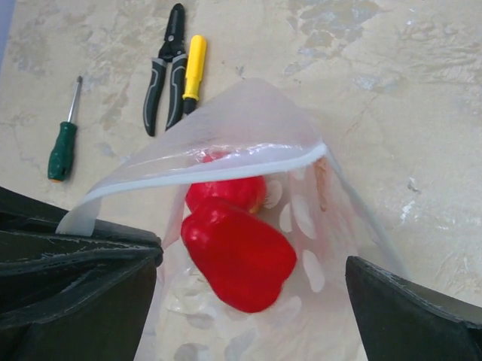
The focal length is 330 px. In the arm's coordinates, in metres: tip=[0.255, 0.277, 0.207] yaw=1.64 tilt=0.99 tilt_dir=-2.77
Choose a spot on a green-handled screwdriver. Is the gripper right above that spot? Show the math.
Green-handled screwdriver: at (62, 156)
Where the gripper would land: (330, 255)
Error right in the picture ≈ -0.358 m
Error up in the picture ≈ 0.134 m
Picture right, in the arm's axes = (cos(yaw), sin(yaw)) = (cos(1.64), sin(1.64)) = (-0.069, 0.998)
Picture up, in the arm's axes = (-sin(yaw), cos(yaw)) = (-0.998, -0.069)
Move = error right × picture right + error up × picture up = -0.358 × (-0.069, 0.998) + 0.134 × (-0.998, -0.069) = (-0.109, -0.367) m
New position = tip + move = (0.255, 0.277) + (-0.109, -0.367) = (0.146, -0.090) m
Distance to move = √((-0.109)² + (-0.367)²) = 0.383 m
Lined up (within 0.02 m)? 0.383 ≥ 0.02, so no
